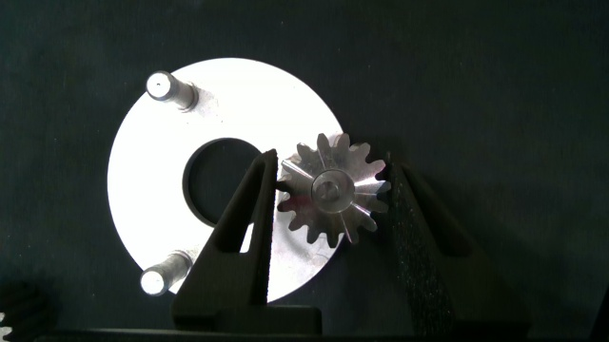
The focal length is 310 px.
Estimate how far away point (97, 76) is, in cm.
17.7
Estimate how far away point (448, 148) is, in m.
0.170
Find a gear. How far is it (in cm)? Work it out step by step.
Location: (330, 184)
Edge pixels: (282, 190), (386, 190)
Apparent size = 386 − 282 = 104 px
Real size ≈ 4.2 cm
Distance from the camera = focal length × real size / apparent size = 310 × 4.2 / 104 = 12.5 cm
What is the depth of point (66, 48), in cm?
17.7
